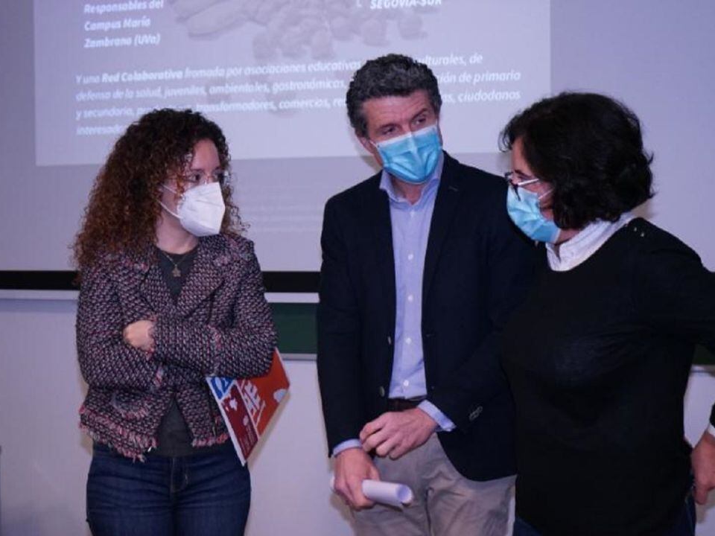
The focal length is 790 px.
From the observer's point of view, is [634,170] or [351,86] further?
[351,86]

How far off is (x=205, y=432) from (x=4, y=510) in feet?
7.55

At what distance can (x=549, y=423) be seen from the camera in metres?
1.65

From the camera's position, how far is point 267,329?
81.8 inches

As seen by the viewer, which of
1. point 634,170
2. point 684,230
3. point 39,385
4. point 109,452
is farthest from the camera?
point 39,385

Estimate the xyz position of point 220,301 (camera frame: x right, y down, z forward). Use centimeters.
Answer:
(-35, 9, 203)

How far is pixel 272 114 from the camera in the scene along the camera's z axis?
3222 mm

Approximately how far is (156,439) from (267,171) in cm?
158

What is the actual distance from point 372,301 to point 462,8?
1534 millimetres

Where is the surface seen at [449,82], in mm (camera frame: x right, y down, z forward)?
(355, -718, 3063)

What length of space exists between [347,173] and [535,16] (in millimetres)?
929

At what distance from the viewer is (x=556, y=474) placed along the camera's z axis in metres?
1.65

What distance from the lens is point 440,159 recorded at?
6.79 ft

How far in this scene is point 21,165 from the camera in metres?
3.53

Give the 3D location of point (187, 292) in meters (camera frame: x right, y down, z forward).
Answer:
(-0.43, 0.06, 1.99)

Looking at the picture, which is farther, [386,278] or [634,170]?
[386,278]

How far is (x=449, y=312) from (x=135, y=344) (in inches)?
29.7

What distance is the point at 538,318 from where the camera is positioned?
1694mm

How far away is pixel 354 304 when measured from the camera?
2053 mm

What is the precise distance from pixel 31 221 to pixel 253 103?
3.78 ft

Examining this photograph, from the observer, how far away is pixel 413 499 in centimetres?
198

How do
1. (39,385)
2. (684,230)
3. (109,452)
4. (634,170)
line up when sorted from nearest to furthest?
(634,170) < (109,452) < (684,230) < (39,385)
